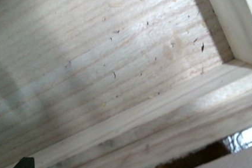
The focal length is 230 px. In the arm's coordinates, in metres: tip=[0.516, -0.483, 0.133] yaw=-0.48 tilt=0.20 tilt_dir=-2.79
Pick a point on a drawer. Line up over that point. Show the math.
Drawer: at (91, 54)
Where the gripper would land: (102, 165)
Error right in the image ≈ -0.011 m
Error up in the image ≈ 0.078 m
Image right, in the arm's axes = (cos(yaw), sin(yaw)) = (cos(-0.48), sin(-0.48)) = (0.887, -0.462)
Image up, in the arm's axes = (-sin(yaw), cos(yaw)) = (0.462, 0.887)
Move = error right × image right + error up × image up = -0.011 × (0.887, -0.462) + 0.078 × (0.462, 0.887) = (0.026, 0.074) m
Goal = tip + move = (0.516, -0.483) + (0.026, 0.074) = (0.542, -0.409) m
Distance to move = √(0.026² + 0.074²) = 0.078 m
Lined up to begin with (within 0.02 m)? 0.078 ≥ 0.02, so no
